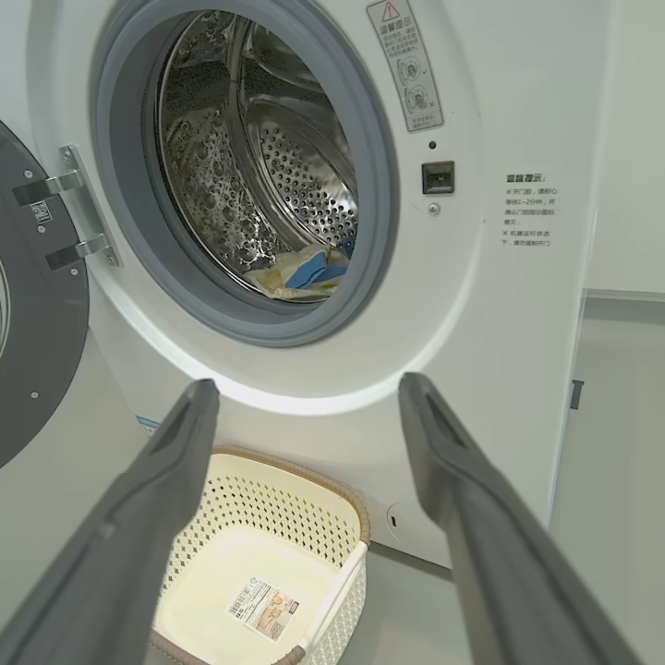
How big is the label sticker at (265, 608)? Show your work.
Physical size ≈ 7.3 cm
Edge pixels: (239, 592), (288, 623)
Size in the image = √((288 - 239)² + (623 - 592)²) = 58 px
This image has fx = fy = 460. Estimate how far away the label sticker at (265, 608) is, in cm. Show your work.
Depth = focal length · physical size / size in the image = 460 · 7.3 / 58 = 57.9 cm
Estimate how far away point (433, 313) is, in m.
0.370
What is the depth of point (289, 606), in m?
0.541
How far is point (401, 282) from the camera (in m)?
0.373
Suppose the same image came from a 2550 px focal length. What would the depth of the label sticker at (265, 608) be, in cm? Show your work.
Depth = focal length · physical size / size in the image = 2550 · 7.3 / 58 = 320.9 cm
